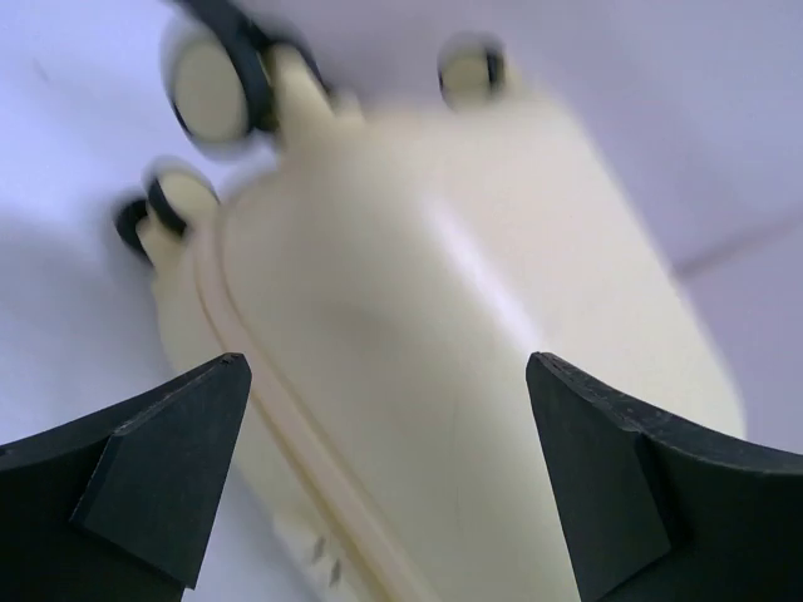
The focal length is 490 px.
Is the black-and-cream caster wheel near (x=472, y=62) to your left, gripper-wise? no
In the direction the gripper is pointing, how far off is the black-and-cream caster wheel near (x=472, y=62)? 32.8 centimetres
